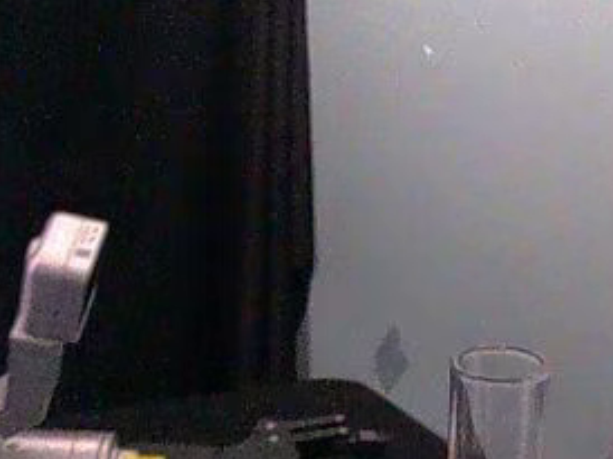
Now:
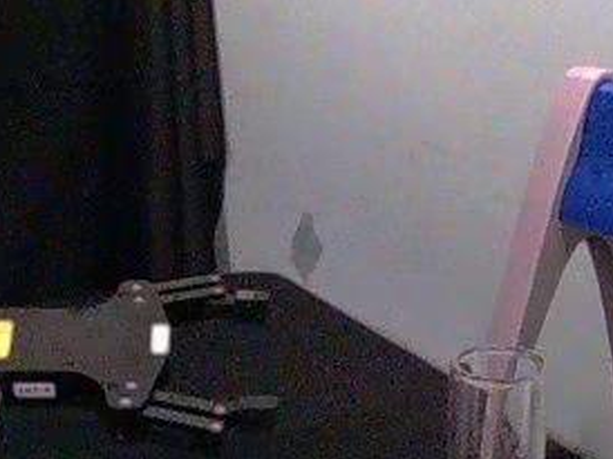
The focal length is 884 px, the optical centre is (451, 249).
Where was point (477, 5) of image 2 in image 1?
[577, 159]
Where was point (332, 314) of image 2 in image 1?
[415, 432]
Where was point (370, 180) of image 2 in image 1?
[460, 307]
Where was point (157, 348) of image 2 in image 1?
out of view
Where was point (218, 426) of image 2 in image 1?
out of view
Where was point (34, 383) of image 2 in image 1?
out of view
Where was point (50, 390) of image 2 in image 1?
out of view
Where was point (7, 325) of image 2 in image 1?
out of view
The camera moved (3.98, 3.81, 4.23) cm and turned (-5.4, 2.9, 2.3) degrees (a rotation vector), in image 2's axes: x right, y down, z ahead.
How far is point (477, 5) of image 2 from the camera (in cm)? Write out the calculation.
In image 1: (577, 159)
Lens distortion: small
Corrected for the turn = (577, 159) rotated by (5.4, -2.9, -2.3) degrees = (528, 70)
Shift in y = 70 − 5 = 65 px
Pixels from centre = 70 − 249 = -179 px
Depth = (focal length × move down − pixels from centre × move ahead) ÷ shift = (884 × 3.81 − (-179) × 4.23) ÷ 65 = (3368.04 − (-757.17)) ÷ 65 = 4125.21 ÷ 65 = 63.5 cm
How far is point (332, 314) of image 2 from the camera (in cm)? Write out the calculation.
In image 1: (415, 432)
Lens distortion: small
Corrected for the turn = (415, 432) rotated by (5.4, -2.9, -2.3) degrees = (377, 349)
Shift in x = 377 − 332 = 45 px
Pixels from centre = 377 − 451 = -74 px
Depth = (focal length × move right − pixels from centre × move ahead) ÷ shift = (884 × 3.98 − (-74) × 4.23) ÷ 45 = (3518.32 − (-313.02)) ÷ 45 = 3831.34 ÷ 45 = 85.1 cm
